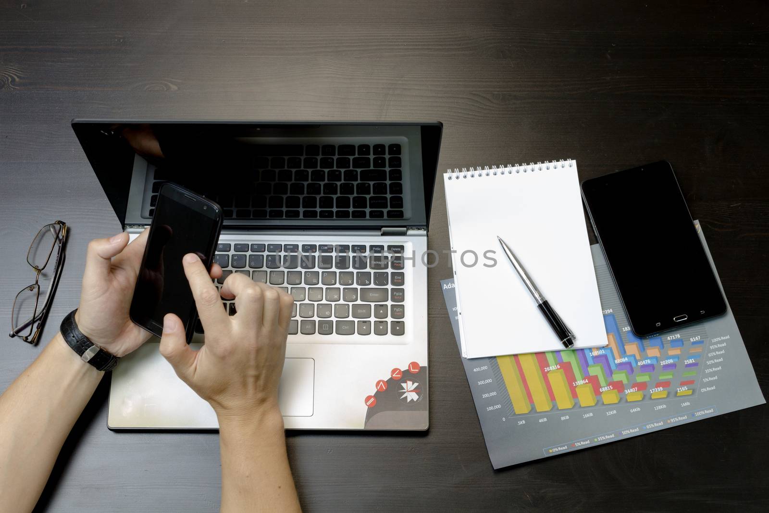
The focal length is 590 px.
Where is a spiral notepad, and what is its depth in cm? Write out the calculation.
Position in the image: (538, 247)
Edge pixels: (507, 166), (550, 363)
Span in pixels = √((550 - 507)² + (363 - 166)²) = 202 px
Real span ≈ 20.7 cm
Depth = focal length × real span / span in pixels = 590 × 20.7 / 202 = 60.5 cm
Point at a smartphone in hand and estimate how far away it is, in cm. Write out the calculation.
Position in the image: (166, 255)
Edge pixels: (152, 334), (192, 192)
Span in pixels = √((192 - 152)² + (334 - 192)²) = 148 px
Real span ≈ 13.3 cm
Depth = focal length × real span / span in pixels = 590 × 13.3 / 148 = 53.0 cm
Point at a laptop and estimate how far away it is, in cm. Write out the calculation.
Position in the image: (297, 246)
Edge pixels: (109, 120), (426, 428)
Span in pixels = √((426 - 109)² + (428 - 120)²) = 442 px
Real span ≈ 42.9 cm
Depth = focal length × real span / span in pixels = 590 × 42.9 / 442 = 57.3 cm
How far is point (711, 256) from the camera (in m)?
0.62
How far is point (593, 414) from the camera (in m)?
0.58
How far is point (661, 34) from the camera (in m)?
0.67
